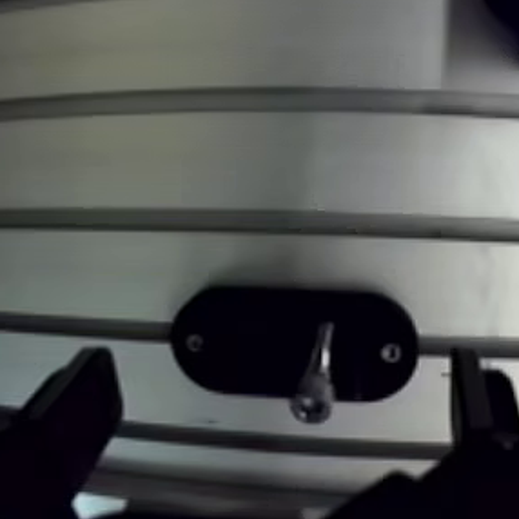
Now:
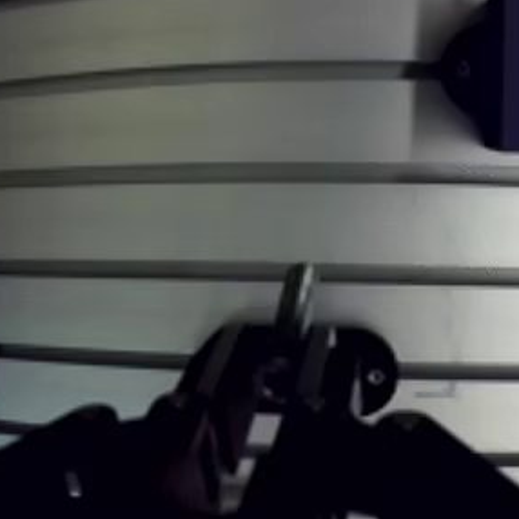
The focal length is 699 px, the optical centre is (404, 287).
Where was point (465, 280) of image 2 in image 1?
[506, 235]
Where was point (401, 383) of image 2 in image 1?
[422, 361]
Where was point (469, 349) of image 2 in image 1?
[506, 320]
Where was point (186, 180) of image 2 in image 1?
[166, 110]
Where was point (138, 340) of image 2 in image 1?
[107, 304]
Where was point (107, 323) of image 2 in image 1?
[71, 285]
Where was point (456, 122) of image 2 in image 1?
[498, 43]
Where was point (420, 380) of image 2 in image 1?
[443, 356]
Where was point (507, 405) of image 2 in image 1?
out of view
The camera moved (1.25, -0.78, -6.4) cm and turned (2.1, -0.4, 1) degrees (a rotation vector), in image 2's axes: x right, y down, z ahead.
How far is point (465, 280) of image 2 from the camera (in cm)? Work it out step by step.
Same point in image 1: (506, 235)
Lens distortion: small
Without the rotation = (506, 235) rotated by (-2.1, 0.4, -1) degrees = (510, 259)
Disparity in x = 510 - 465 = 45 px
Pixels from centre = 510 - 404 = 106 px
Depth = (focal length · move right - pixels from centre · move ahead) / disparity = (699 · 1.25 - 106 · (-6.4)) / 45 = (873.75 - (-678.4)) / 45 = 1552.15 / 45 = 34.5 cm
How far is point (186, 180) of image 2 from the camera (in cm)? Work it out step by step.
Same point in image 1: (166, 110)
Lens distortion: too large to triangulate
Depth ≈ 34.0 cm
